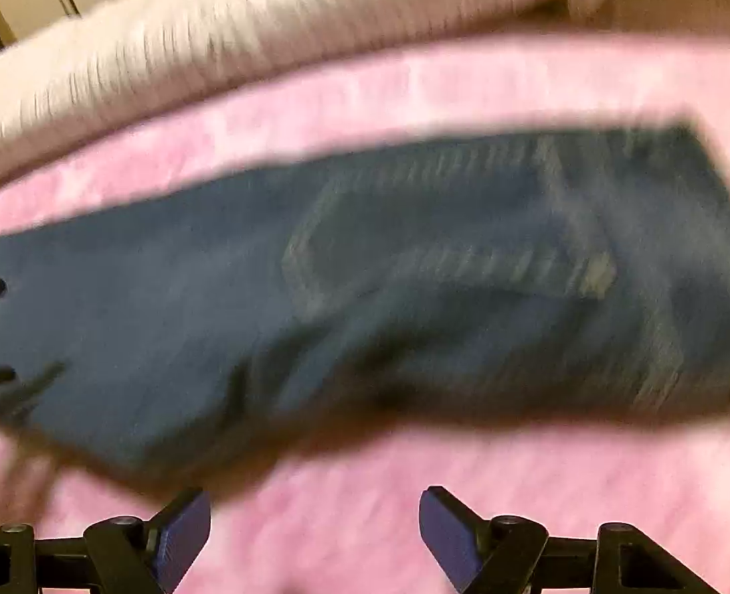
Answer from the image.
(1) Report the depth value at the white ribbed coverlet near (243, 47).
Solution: Around 47.5 cm.
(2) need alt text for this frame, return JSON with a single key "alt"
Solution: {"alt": "Blurry view of folded blue denim on a pink fuzzy surface, with gripper fingers at the bottom edge"}
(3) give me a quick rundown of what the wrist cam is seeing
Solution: A pair of folded dark blue jeans is lying on a fuzzy pink surface, with a pale ribbed fabric behind it. Two dark gripper fingers show at the bottom edge, and the picture is rather blurry.
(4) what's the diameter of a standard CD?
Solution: A standard CD is 120 mm across.
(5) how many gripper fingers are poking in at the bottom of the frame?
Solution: Two
